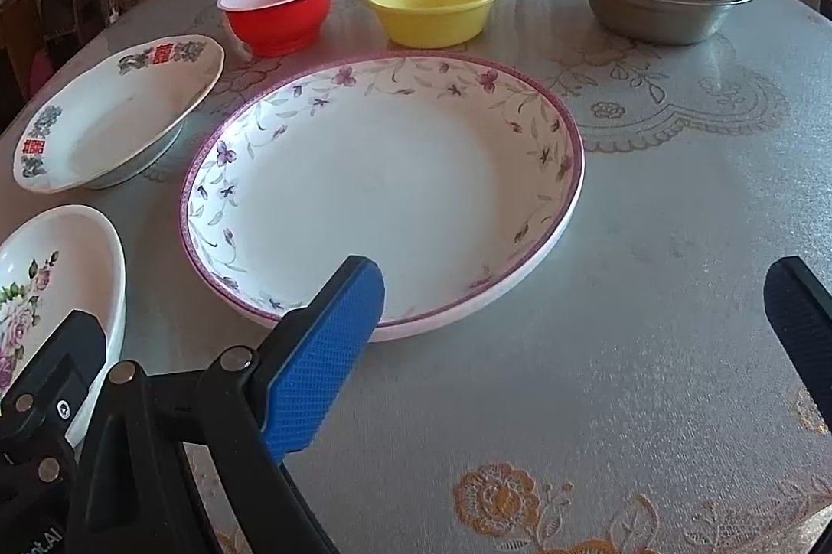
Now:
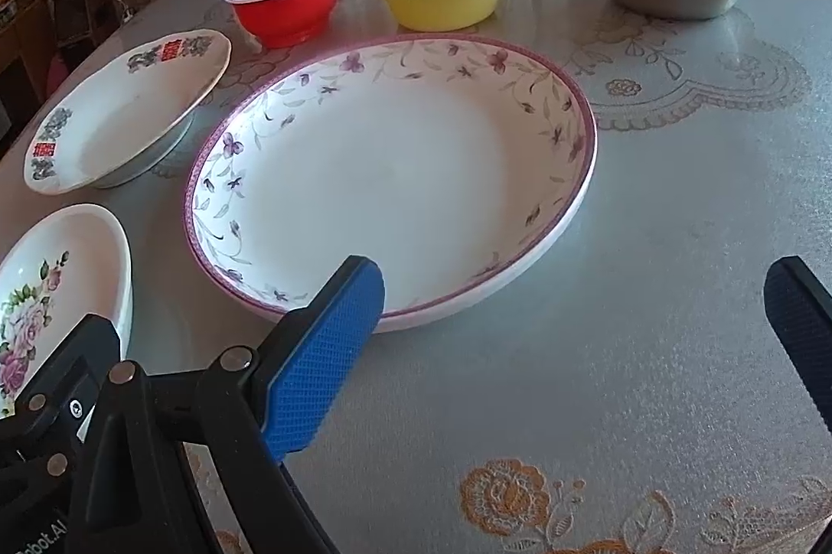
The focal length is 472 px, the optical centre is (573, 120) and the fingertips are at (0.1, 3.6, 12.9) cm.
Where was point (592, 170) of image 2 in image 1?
[580, 190]
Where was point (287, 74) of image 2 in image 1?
[281, 85]
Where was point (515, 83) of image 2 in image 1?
[504, 102]
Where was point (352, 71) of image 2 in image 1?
[344, 85]
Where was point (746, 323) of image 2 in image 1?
[726, 335]
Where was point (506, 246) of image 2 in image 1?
[496, 260]
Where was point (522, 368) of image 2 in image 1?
[512, 377]
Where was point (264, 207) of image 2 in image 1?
[258, 216]
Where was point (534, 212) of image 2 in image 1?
[523, 229]
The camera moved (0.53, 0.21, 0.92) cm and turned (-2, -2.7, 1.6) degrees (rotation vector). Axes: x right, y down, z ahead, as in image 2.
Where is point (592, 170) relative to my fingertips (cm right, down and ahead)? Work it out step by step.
Match in image 1: (580, 190)
Lens distortion: small
With the camera's turn undone = (580, 190) rotated by (2, 2.7, -1.6) degrees = (604, 173)
Disparity in x = 604 - 592 = 12 px
Pixels from centre = 604 - 573 = 31 px
Depth = (focal length × move right - pixels from centre × move ahead) / disparity = (472 × 0.53 - 31 × 0.92) / 12 = (250.16 - 28.52) / 12 = 221.64 / 12 = 18.5 cm
Right of the camera = (x - centre x) × depth / focal length = (592 - 573) × 18.5 / 472 = 0.7 cm
Down from the camera = (y - centre y) × depth / focal length = (170 - 120) × 18.5 / 472 = 2.0 cm
Offset = (right, down, depth) - fingertips = (0.7, 2.0, 18.5) - (0.1, 3.6, 12.9) = (0.6, -1.6, 5.6) cm
If I closed now, would that point be between the fingertips? no
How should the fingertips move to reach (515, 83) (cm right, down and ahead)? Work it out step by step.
Match in image 1: (504, 102)
Lens distortion: small
With the camera's turn undone = (504, 102) rotated by (2, 2.7, -1.6) degrees = (526, 87)
Disparity in x = 526 - 515 = 11 px
Pixels from centre = 526 - 573 = -47 px
Depth = (focal length × move right - pixels from centre × move ahead) / disparity = (472 × 0.53 - (-47) × 0.92) / 11 = (250.16 - (-43.24)) / 11 = 293.4 / 11 = 26.7 cm
Right of the camera = (x - centre x) × depth / focal length = (515 - 573) × 26.7 / 472 = -3.3 cm
Down from the camera = (y - centre y) × depth / focal length = (83 - 120) × 26.7 / 472 = -2.1 cm
Offset = (right, down, depth) - fingertips = (-3.3, -2.1, 26.7) - (0.1, 3.6, 12.9) = (-3.4, -5.7, 13.8) cm
If I closed now, would that point be between the fingertips? no
